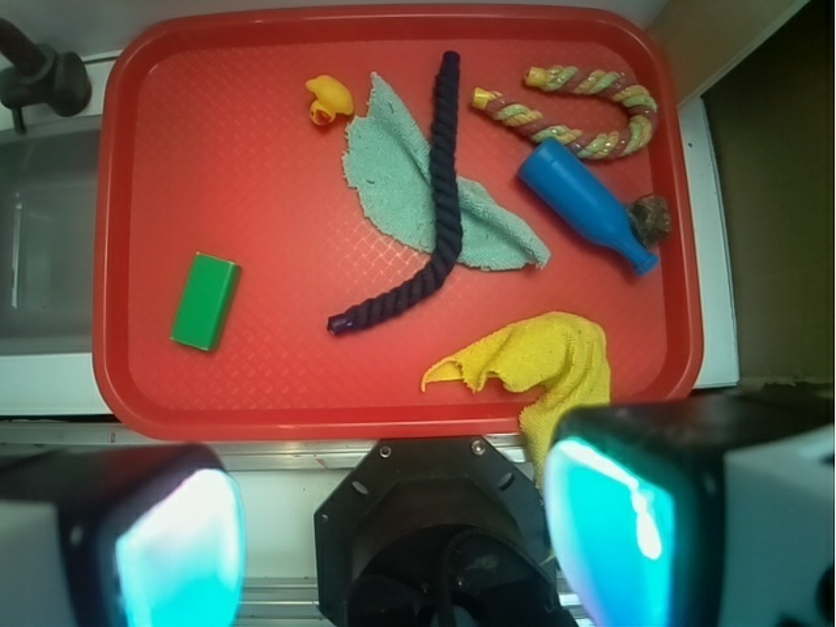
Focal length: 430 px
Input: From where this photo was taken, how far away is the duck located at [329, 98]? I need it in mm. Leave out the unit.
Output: 312
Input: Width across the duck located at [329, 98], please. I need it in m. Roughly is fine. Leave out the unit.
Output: 0.03
